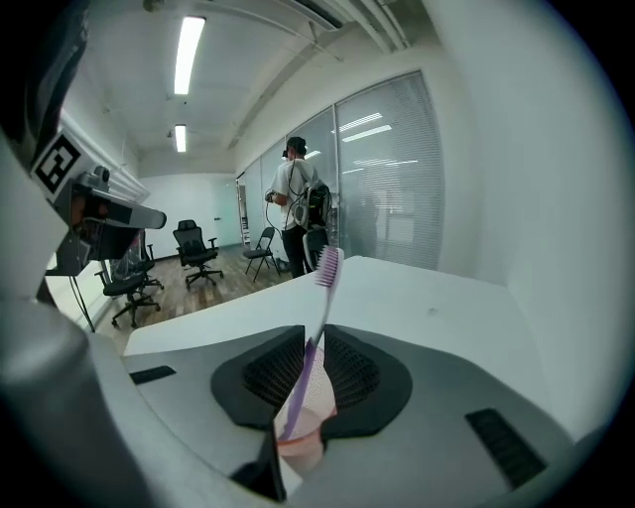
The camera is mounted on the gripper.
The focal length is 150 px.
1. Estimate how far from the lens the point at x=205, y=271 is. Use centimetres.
214.5 centimetres.
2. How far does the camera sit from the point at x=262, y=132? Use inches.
106.6 inches.
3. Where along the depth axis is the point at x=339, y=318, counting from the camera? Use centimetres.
28.2 centimetres.
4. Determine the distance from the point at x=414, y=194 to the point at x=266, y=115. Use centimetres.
338.8 centimetres.
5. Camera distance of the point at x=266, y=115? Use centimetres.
248.6 centimetres.
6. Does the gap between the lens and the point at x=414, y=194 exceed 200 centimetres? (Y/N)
N.
